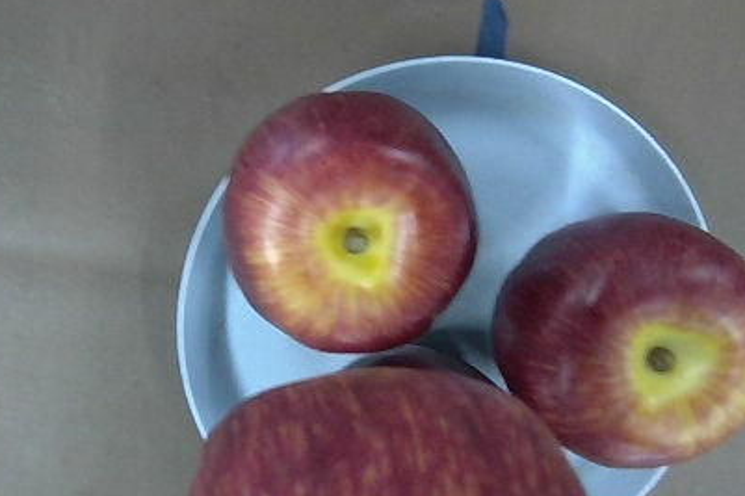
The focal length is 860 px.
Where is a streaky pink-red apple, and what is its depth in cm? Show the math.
Position in the image: (348, 203)
Edges: (341, 93), (359, 351)
Size in pixels = √((359 - 341)² + (351 - 93)²) = 259 px
Actual size ≈ 7.3 cm
Depth = focal length × actual size / size in pixels = 860 × 7.3 / 259 = 24.2 cm
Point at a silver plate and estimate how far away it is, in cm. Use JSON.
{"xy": [550, 153], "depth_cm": 29.3}
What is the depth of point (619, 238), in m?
0.25
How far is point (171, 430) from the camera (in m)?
0.32
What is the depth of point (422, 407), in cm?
12.5
